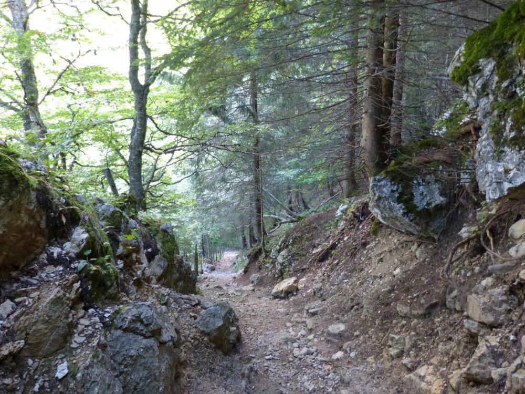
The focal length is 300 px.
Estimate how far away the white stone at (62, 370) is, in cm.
267.6
